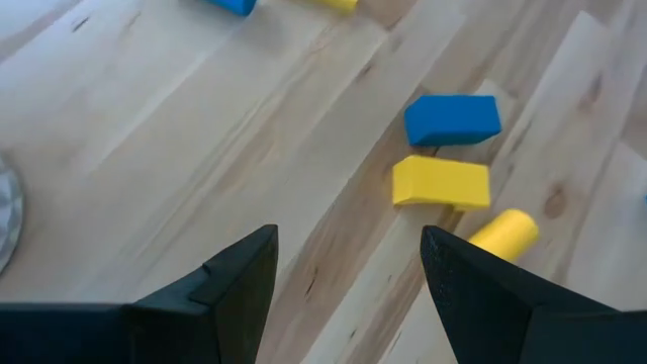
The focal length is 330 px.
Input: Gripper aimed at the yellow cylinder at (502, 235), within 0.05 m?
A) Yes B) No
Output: B
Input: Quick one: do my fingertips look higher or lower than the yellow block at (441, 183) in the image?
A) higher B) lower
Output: B
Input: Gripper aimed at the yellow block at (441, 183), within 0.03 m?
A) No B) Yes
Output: A
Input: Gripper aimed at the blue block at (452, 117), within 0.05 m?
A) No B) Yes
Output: A
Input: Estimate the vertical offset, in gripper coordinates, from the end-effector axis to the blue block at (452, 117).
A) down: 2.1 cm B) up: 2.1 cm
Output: B
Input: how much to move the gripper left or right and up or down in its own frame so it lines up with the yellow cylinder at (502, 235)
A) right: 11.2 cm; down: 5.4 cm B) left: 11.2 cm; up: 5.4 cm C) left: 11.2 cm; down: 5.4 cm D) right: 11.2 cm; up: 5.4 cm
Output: A
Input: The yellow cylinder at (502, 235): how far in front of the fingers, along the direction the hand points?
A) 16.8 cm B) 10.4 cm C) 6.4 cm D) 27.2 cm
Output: B
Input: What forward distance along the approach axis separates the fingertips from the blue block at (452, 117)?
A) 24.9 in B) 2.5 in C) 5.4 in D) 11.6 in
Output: C
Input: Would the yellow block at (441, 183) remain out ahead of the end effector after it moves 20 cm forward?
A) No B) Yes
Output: A
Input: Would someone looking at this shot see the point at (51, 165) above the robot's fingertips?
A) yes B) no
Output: A
